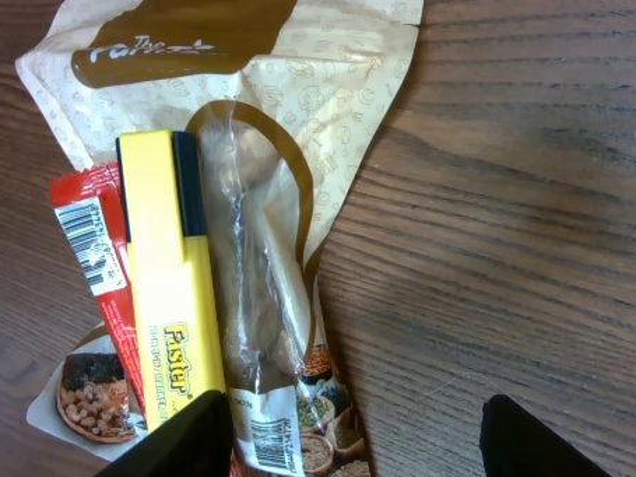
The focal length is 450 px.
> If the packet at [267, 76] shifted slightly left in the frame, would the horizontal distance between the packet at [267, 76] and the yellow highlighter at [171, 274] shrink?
yes
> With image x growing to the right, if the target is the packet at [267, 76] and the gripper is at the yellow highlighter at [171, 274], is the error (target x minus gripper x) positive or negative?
positive
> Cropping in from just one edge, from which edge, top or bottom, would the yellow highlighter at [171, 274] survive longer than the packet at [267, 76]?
top
